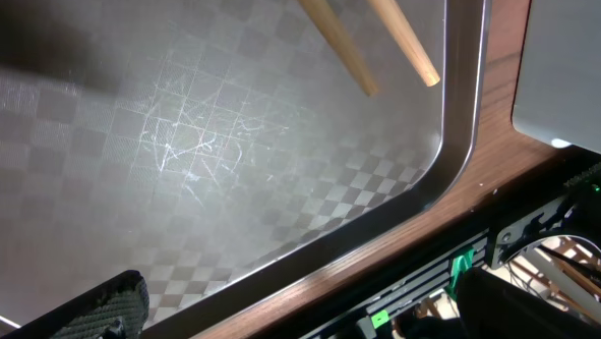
Seen from the camera, which is farther off, point 161,3 or point 289,46? Format: JSON
Answer: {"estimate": "point 289,46"}
what depth is point 492,162 at
Use cm. No need to be exact. Format: JSON
Answer: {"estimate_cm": 27}
What is the distance between the camera and point 250,50? Use cm. No need to be exact. Format: JSON
Answer: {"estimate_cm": 14}
